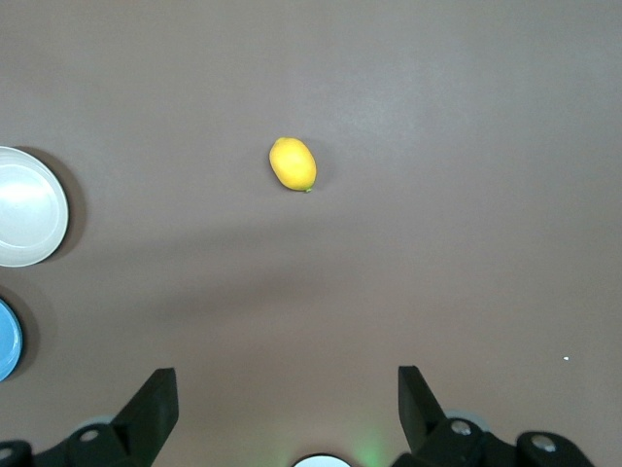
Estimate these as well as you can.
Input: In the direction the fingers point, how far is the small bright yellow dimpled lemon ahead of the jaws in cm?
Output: 41.4cm
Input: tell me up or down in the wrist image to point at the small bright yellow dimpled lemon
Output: Up
